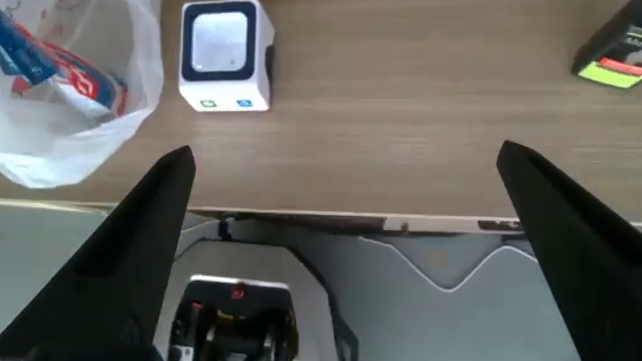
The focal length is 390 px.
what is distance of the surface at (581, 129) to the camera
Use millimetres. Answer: 420 mm
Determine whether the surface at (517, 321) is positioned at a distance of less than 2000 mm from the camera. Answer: yep
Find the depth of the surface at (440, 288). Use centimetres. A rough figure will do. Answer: 110 cm
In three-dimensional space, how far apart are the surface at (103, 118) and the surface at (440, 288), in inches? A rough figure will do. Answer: 38 in
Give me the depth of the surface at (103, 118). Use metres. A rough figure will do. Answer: 0.46 m
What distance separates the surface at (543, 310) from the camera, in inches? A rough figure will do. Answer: 42 in
